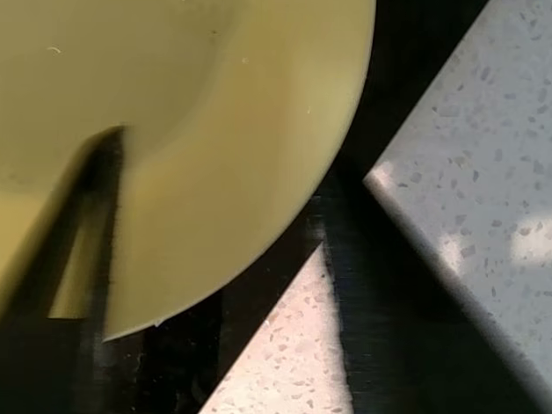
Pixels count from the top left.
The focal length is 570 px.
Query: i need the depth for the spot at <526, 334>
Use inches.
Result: roughly 8.5 in
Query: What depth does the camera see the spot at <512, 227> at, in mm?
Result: roughly 195 mm
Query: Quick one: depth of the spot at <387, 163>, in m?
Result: roughly 0.173 m
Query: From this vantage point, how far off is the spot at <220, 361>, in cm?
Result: roughly 18.6 cm
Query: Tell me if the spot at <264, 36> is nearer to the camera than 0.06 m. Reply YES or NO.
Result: NO
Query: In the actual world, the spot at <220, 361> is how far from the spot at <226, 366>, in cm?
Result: roughly 0.3 cm
